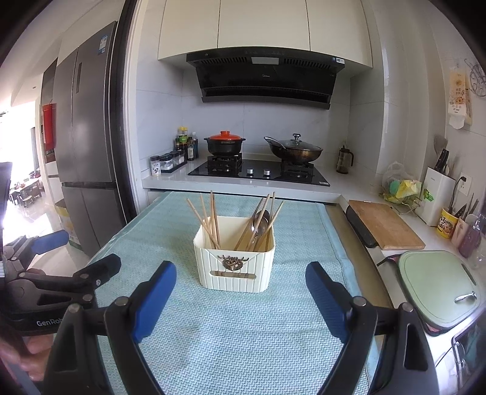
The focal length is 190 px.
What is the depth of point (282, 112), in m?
1.16
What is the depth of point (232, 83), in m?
0.99
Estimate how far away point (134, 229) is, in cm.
59.9
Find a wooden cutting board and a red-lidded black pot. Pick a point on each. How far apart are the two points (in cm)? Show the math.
Wooden cutting board: pixel (388, 229), depth ~ 46.6 cm
Red-lidded black pot: pixel (223, 144), depth ~ 100.7 cm
Offset across the image ~ 72.4 cm
Depth offset = 100.7 - 46.6 = 54.1 cm
Distance = sqrt(offset across the image**2 + depth offset**2) = sqrt(72.4**2 + 54.1**2) = 90.4 cm
